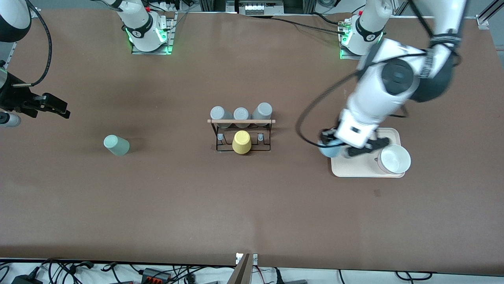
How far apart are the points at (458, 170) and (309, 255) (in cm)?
72.6
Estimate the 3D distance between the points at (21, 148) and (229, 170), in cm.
90.6
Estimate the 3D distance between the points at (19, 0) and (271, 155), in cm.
86.8
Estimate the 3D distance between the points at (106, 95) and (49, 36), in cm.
48.2
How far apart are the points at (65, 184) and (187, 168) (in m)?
0.500
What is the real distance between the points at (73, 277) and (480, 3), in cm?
370.8
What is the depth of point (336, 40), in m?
1.290
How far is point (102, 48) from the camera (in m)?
1.281
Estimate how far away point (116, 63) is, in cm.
125.1
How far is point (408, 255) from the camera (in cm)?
97.2
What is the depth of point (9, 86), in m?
0.573
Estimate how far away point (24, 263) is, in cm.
98.1
